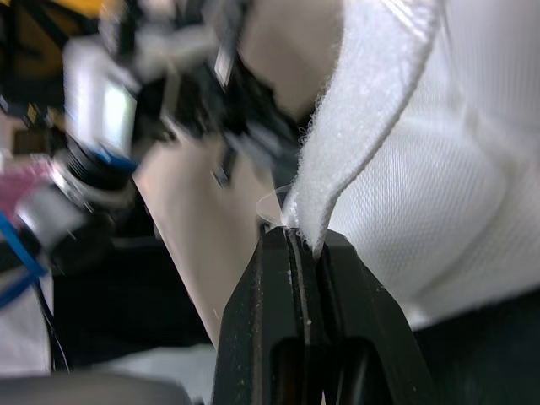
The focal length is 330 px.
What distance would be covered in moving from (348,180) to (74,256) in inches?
12.00

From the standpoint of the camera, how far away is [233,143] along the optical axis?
20.7 centimetres

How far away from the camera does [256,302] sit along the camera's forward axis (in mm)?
61

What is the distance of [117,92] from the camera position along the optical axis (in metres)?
0.171

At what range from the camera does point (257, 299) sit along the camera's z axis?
62mm

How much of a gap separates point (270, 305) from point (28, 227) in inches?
12.40

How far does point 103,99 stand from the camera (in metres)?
0.175

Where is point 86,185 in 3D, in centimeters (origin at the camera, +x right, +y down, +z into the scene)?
(-15.3, -1.6, 27.2)

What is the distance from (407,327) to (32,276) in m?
0.341

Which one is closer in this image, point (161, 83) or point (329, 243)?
point (329, 243)

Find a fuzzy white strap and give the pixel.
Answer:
(364, 101)

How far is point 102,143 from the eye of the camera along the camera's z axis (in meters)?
0.203

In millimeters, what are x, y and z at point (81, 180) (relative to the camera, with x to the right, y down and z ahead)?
(-156, -19, 271)

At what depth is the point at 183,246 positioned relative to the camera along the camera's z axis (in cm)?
35.8

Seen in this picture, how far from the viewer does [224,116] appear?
0.644 ft

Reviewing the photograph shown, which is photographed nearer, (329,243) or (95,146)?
(329,243)

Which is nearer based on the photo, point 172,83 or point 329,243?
point 329,243

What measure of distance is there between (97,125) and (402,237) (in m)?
0.177
